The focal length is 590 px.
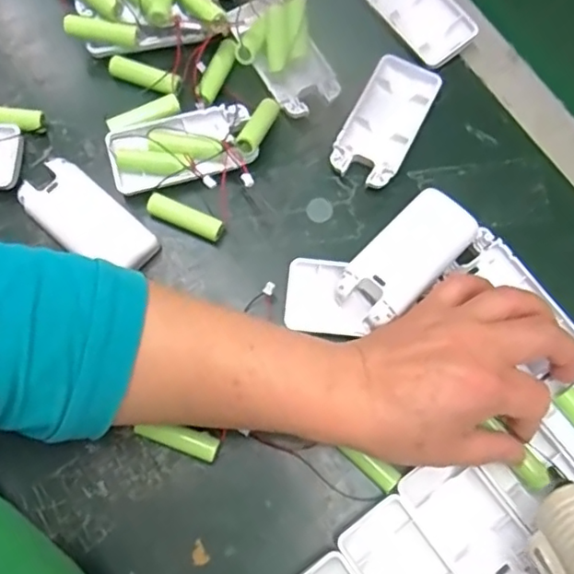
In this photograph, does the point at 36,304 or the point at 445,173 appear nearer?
the point at 36,304

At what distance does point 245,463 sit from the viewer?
1.152 feet

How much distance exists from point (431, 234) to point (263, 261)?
106 millimetres

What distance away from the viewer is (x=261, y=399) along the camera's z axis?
0.968ft

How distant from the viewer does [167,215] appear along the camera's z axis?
1.248ft

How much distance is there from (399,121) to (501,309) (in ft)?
0.499

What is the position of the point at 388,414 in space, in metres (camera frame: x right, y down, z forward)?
(0.050, 0.063, 0.294)

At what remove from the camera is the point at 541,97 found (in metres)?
0.421

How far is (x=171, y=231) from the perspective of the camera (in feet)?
1.264

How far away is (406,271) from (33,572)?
0.791 ft

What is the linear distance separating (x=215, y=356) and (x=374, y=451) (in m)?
0.094

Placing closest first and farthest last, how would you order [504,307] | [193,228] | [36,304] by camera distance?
[36,304]
[504,307]
[193,228]

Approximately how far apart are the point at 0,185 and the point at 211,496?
0.239 metres

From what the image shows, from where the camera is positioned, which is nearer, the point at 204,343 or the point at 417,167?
the point at 204,343

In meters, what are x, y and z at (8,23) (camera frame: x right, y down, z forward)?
(-0.199, -0.188, 0.424)

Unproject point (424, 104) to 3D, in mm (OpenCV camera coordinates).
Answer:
(92, -123, 401)

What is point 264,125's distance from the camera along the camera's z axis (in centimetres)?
38.5

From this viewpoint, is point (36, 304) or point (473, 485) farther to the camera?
point (473, 485)

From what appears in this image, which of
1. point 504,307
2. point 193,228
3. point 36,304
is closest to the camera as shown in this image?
point 36,304

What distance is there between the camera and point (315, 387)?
0.297 metres

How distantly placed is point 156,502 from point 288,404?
114 mm

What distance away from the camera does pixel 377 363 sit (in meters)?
0.308

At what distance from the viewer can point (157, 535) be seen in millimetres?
340
